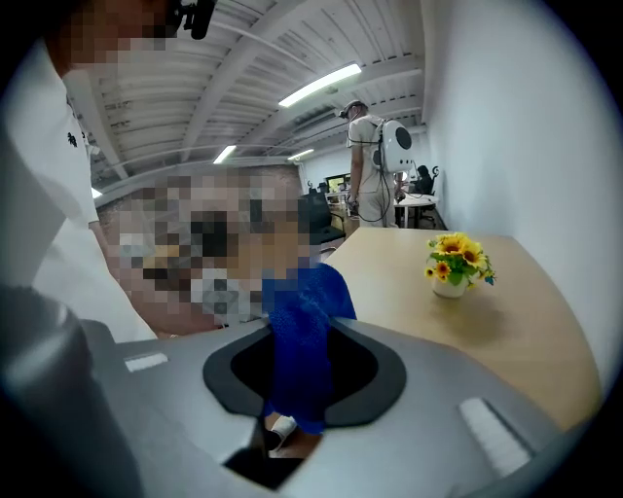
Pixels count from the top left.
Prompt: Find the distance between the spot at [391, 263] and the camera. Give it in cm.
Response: The camera is 53 cm from the spot at [391, 263].

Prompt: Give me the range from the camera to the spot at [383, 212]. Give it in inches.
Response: Close to 48 in.

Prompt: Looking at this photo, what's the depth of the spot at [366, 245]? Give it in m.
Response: It's roughly 0.72 m from the lens.

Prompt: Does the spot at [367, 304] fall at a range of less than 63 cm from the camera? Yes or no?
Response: yes

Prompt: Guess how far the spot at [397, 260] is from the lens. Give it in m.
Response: I'd say 0.54 m.

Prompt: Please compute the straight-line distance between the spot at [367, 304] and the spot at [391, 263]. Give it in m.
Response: ~0.24 m

